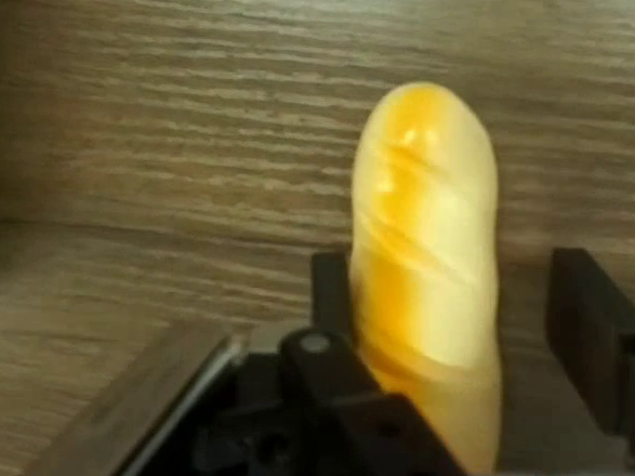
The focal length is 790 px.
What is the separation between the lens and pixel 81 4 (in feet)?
0.639

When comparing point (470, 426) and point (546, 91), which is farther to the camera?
point (546, 91)

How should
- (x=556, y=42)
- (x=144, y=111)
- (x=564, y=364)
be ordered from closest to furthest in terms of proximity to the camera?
(x=564, y=364) → (x=556, y=42) → (x=144, y=111)

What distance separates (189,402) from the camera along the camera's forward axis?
0.363ft

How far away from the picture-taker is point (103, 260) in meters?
0.202

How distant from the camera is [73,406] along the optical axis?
209 millimetres

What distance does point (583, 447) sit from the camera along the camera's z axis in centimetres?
10.9

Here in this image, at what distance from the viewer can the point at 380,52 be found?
0.183 metres

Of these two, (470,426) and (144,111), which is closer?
(470,426)

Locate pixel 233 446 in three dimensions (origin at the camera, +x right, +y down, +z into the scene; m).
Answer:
(-0.011, 0.027, 0.103)

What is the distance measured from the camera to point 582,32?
0.174m

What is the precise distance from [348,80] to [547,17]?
0.046 metres

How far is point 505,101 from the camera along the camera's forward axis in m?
0.178

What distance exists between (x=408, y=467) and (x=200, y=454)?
2.7cm

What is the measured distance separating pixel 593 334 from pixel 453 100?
5.4 centimetres

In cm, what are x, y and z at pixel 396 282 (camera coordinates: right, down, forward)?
(1.5, 0.9, 15.5)

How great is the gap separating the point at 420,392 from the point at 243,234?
95mm

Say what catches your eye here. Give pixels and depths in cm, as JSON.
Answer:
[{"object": "toy", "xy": [425, 229], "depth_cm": 15.4}]
